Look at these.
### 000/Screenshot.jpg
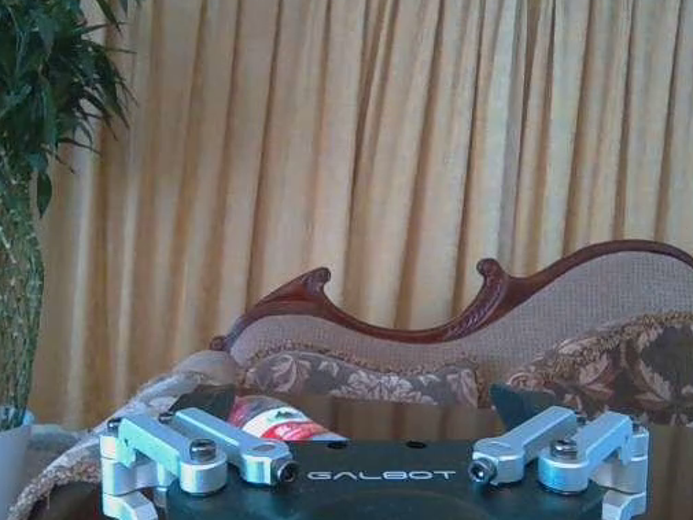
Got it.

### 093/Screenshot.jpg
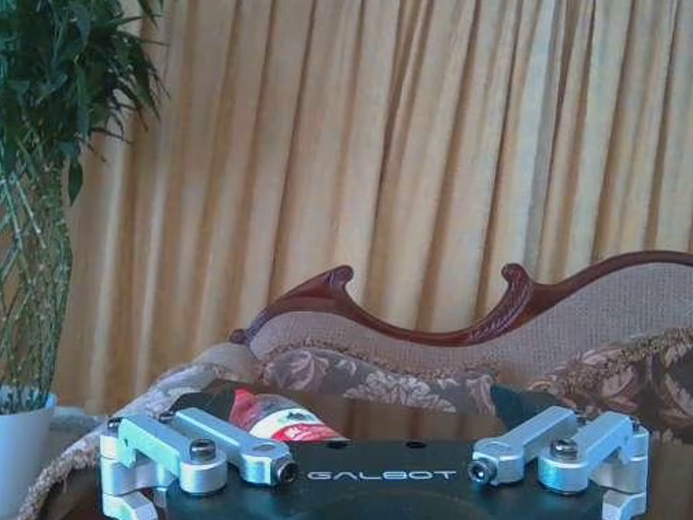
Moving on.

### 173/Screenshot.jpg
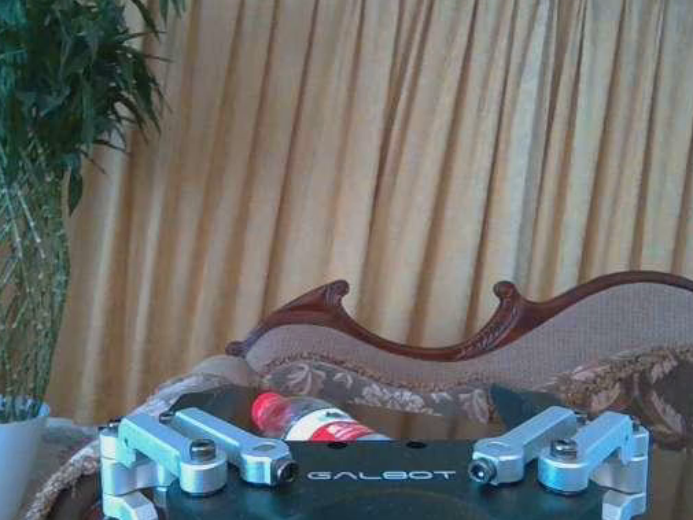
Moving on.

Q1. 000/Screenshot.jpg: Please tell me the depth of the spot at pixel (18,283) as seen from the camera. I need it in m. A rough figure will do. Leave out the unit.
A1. 1.7

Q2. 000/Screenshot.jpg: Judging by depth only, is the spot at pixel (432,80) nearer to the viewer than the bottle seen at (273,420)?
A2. No.

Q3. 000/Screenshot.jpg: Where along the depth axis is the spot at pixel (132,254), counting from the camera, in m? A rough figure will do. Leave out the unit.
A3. 2.3

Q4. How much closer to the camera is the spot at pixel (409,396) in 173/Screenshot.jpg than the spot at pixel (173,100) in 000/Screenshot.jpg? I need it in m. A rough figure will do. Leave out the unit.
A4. 0.7

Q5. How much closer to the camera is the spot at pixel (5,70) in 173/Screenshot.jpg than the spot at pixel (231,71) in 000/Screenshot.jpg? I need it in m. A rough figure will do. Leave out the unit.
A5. 0.7

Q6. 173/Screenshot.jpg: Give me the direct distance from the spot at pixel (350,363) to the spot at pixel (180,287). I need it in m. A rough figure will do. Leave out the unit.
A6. 1.0

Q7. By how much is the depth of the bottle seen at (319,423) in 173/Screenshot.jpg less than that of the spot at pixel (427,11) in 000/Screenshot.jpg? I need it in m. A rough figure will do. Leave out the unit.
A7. 1.9

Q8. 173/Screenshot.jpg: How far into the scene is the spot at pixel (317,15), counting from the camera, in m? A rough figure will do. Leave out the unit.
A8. 2.3

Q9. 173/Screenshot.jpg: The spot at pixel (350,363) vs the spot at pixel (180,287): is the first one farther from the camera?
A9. No.

